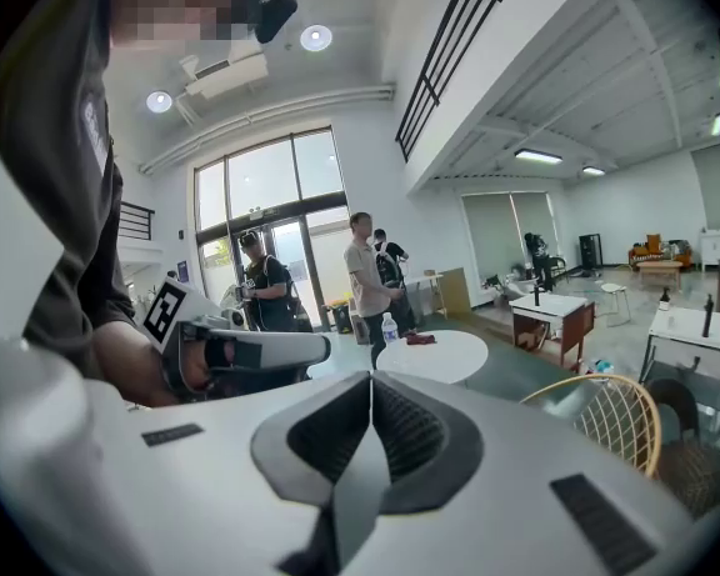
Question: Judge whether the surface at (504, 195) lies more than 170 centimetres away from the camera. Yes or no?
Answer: yes

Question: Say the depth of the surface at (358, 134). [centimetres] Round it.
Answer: 319

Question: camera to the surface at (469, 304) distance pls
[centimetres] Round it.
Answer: 352

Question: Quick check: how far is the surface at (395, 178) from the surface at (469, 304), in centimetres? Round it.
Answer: 294

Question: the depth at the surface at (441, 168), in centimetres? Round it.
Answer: 285

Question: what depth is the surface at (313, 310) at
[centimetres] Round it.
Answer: 367

